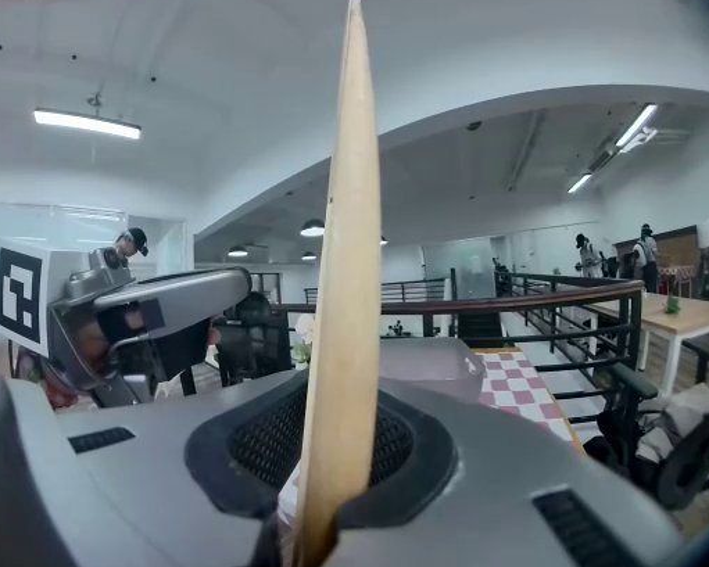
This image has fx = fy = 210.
depth order pixel (168,372) vs pixel (169,136) - farther: pixel (169,136)
distance camera to pixel (436,211) (m): 5.26
real distance pixel (153,194) to pixel (436,211) (m): 6.03
distance between pixel (168,372) and pixel (169,136) (m): 3.64
pixel (379,112) compared to pixel (153,194), nearer: pixel (379,112)
distance pixel (158,167) to pixel (240,203) (m): 1.68
